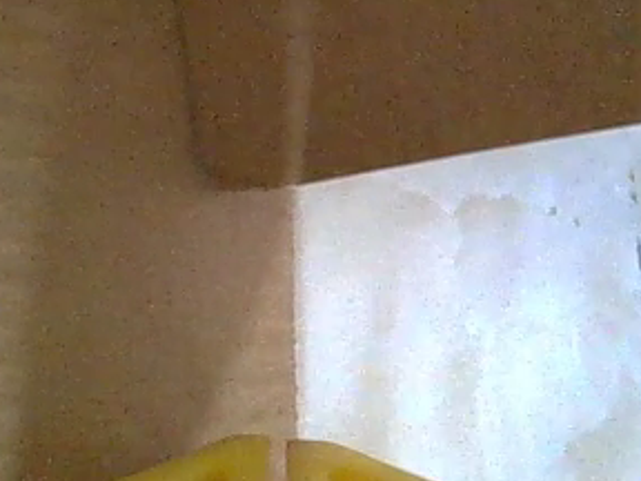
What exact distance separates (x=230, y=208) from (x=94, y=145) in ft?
0.07

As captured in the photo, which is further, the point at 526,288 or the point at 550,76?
the point at 526,288

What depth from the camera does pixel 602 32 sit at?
7.8cm

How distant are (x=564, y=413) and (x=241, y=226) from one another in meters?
0.08

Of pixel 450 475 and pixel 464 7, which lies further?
pixel 450 475

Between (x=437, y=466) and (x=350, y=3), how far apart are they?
0.243 feet

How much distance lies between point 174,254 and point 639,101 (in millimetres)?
53

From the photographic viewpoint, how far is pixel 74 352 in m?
0.09

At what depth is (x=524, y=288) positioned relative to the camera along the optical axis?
0.500ft

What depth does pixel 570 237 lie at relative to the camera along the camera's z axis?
16.4 cm

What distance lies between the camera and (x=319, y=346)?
0.12 m

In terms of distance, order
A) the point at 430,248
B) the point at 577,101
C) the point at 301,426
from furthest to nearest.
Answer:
1. the point at 430,248
2. the point at 301,426
3. the point at 577,101

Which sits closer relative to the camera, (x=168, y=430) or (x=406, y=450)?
(x=168, y=430)

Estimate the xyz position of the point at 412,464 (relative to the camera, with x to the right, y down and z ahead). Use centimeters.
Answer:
(1.3, 3.2, 13.0)

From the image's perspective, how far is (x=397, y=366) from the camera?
12.8 centimetres

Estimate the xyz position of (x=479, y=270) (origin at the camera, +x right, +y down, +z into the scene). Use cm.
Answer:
(2.5, 0.5, 14.3)

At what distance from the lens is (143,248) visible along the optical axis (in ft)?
0.32

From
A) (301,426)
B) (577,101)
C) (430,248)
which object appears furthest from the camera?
(430,248)

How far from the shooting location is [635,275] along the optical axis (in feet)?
0.59

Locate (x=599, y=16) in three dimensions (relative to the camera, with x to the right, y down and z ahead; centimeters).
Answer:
(2.5, -2.0, 7.8)

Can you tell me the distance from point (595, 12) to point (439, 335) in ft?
0.22

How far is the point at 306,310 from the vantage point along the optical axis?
0.12m
